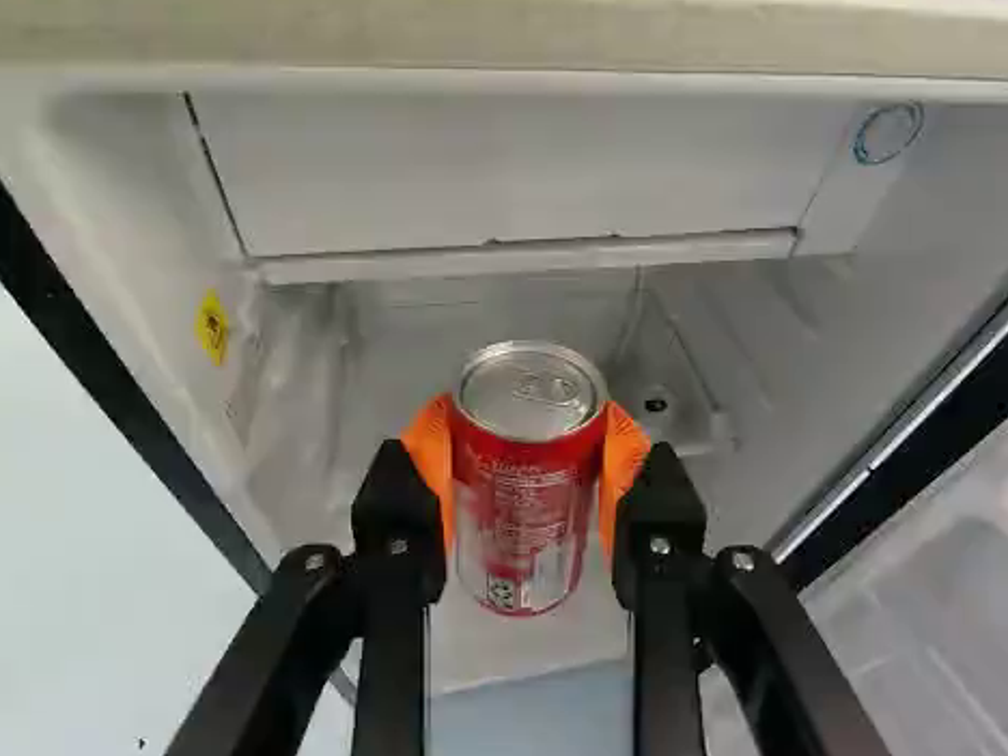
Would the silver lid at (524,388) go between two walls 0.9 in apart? nope
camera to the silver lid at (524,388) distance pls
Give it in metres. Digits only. 0.181
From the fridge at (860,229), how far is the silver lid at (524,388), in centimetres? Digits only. 28.3
